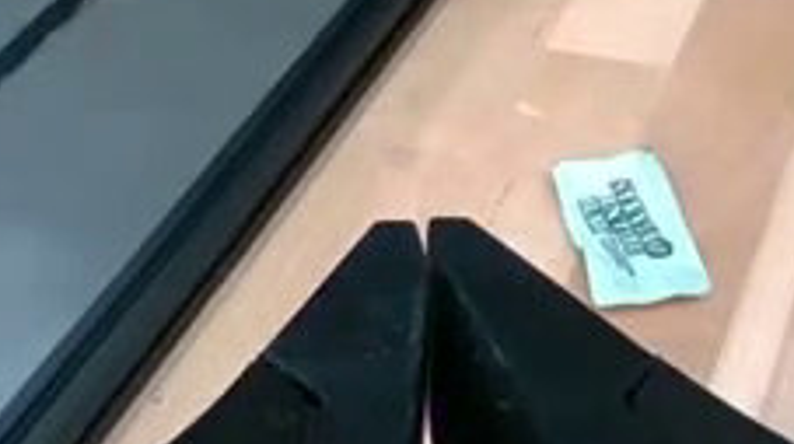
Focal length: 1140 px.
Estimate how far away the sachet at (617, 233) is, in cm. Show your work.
Actual size ≈ 3.4 cm
Edges: (575, 248), (681, 211)
Size in the image = √((681 − 575)² + (248 − 211)²) = 112 px
Depth = focal length × actual size / size in the image = 1140 × 3.4 / 112 = 34.6 cm
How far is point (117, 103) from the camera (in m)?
1.95
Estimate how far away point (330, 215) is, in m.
0.37
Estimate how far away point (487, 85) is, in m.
0.41
